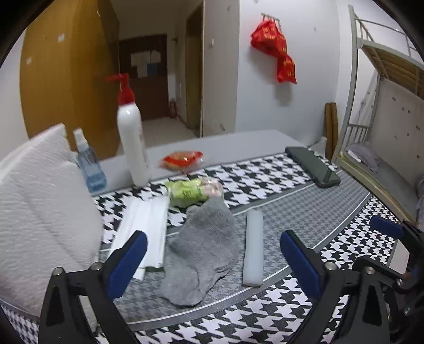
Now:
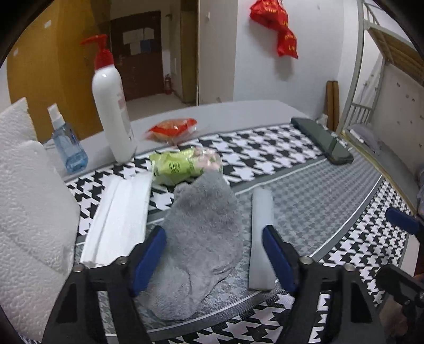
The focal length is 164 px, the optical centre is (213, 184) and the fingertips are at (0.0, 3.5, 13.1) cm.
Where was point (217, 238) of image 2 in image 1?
[218, 246]
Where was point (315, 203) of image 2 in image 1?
[300, 221]
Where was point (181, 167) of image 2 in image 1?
[191, 193]
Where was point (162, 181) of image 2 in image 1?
[176, 204]
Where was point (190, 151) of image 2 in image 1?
[198, 180]
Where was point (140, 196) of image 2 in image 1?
[158, 215]
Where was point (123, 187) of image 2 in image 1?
[143, 207]
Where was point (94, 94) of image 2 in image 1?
[119, 128]
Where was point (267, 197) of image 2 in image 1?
[259, 217]
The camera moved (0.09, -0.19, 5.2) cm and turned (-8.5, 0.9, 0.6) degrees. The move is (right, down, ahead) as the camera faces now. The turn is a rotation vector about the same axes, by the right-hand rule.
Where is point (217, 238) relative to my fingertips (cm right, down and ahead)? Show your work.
Same point in image 1: (218, 246)
Lens distortion: too large to triangulate
Depth: about 12.8 cm
Right of the camera: about 0.3 cm
Down from the camera: about 4.5 cm
Offset = (right, down, depth) - fingertips = (0.3, 4.5, 12.8) - (0.0, 3.5, 13.1) = (0.3, 1.0, -0.3) cm
Between the fingers? yes
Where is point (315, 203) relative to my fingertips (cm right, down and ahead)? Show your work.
Same point in image 1: (300, 221)
Lens distortion: too large to triangulate
Depth: about 17.5 cm
Right of the camera: about 12.8 cm
Down from the camera: about 2.4 cm
Offset = (right, down, depth) - fingertips = (12.8, 2.4, 17.5) - (0.0, 3.5, 13.1) = (12.8, -1.1, 4.4) cm
Between the fingers? no
